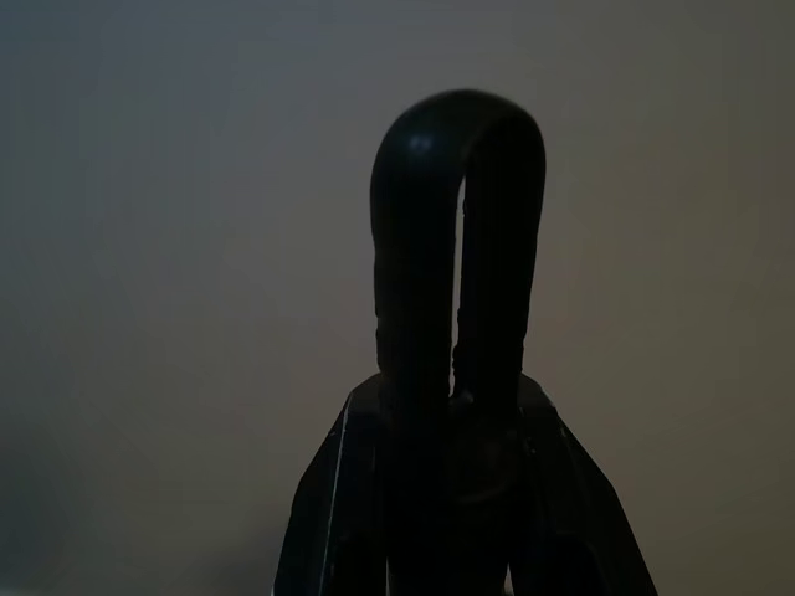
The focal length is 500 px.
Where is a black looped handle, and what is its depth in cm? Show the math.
Position in the image: (501, 174)
Endpoints: (429, 416), (468, 90)
Size in pixels = √((468 − 429)² + (416 − 90)²) = 328 px
Physical size ≈ 4.3 cm
Distance from the camera = focal length × physical size ÷ size in pixels = 500 × 4.3 ÷ 328 = 6.6 cm
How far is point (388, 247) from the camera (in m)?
0.062
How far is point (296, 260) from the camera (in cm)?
35.7
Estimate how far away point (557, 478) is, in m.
0.068
